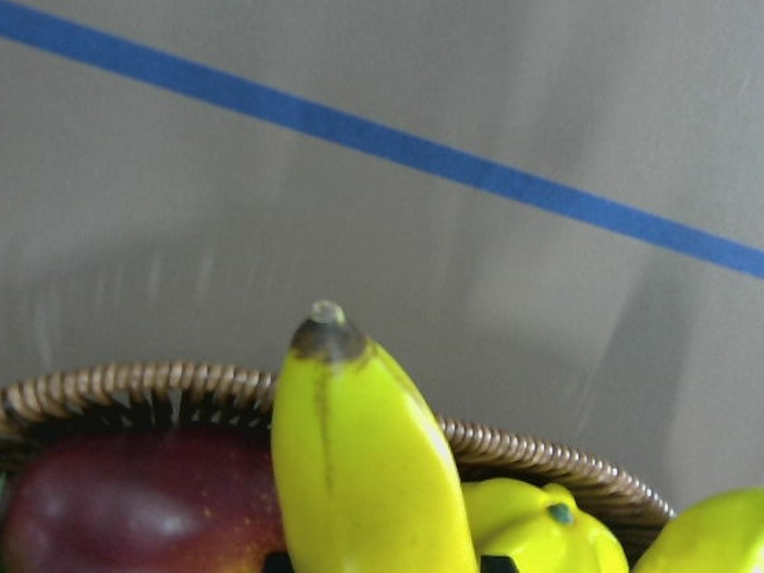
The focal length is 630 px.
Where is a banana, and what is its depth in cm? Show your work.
Position in the image: (367, 482)
Edges: (273, 458), (441, 429)
Apparent size = sqrt((441 - 273)**2 + (458 - 429)**2) = 170 px
True size ~ 3.1 cm
Depth = focal length * true size / apparent size = 630 * 3.1 / 170 = 11.5 cm
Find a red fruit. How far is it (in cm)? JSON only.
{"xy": [182, 500], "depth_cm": 15.5}
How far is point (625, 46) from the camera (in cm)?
21.5
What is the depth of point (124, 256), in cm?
19.6
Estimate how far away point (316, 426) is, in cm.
10.6
